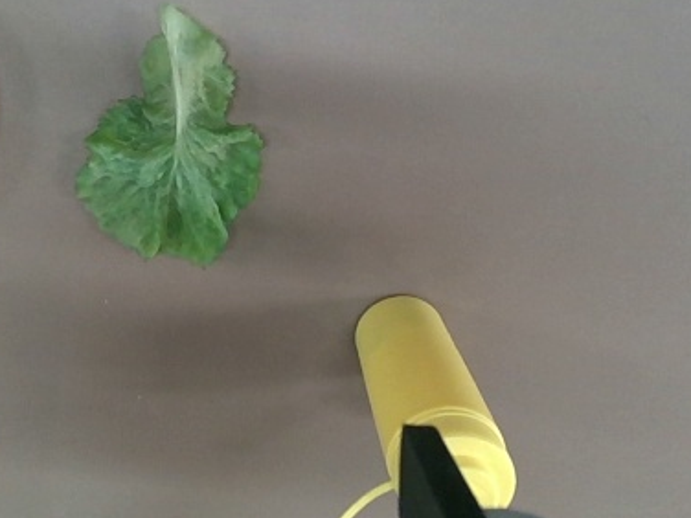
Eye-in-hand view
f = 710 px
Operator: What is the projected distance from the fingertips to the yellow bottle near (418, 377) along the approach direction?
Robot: About 22.7 centimetres
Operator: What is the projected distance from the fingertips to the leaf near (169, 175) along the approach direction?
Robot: About 31.4 centimetres
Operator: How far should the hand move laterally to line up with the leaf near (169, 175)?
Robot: 3.6 centimetres left
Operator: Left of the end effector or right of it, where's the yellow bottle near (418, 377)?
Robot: Right
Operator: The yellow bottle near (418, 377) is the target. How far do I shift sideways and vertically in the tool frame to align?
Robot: 11.0 centimetres right; 7.6 centimetres down
